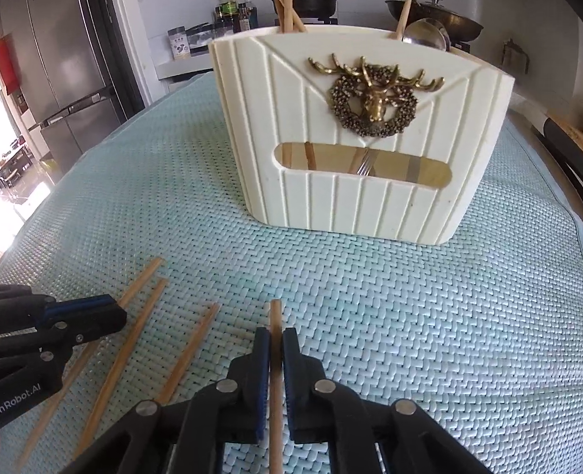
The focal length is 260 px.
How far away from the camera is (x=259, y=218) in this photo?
7.16 inches

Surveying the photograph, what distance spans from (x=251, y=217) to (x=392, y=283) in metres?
0.110

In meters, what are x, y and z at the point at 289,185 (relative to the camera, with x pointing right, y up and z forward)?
(-0.001, 0.030, 0.151)

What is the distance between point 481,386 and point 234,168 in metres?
0.261

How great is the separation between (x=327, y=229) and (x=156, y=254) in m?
0.125

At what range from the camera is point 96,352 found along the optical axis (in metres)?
0.122

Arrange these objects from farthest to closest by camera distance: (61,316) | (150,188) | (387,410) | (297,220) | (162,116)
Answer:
(162,116) → (150,188) → (297,220) → (61,316) → (387,410)

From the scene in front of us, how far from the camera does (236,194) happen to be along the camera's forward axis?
21.3cm

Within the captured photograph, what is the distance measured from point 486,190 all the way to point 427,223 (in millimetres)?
132

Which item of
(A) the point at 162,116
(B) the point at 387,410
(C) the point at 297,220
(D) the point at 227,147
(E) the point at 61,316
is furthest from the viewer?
(A) the point at 162,116

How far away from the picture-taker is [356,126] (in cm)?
11.2

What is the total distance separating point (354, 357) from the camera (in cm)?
12.1

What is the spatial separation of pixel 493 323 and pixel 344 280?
0.107 metres

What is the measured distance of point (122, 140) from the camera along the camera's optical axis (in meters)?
0.343

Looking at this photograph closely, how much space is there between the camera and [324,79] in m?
0.098

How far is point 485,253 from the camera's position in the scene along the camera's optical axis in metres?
0.158

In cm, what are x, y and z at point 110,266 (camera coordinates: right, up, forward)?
(-14.4, -2.0, 17.0)

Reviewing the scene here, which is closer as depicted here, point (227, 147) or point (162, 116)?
point (227, 147)

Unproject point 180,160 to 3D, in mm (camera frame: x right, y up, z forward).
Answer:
(-122, 88, 264)

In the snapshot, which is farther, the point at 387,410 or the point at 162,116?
the point at 162,116

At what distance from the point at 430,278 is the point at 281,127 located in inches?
4.90

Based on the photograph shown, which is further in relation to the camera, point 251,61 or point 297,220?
point 297,220

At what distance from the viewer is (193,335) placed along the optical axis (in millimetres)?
132
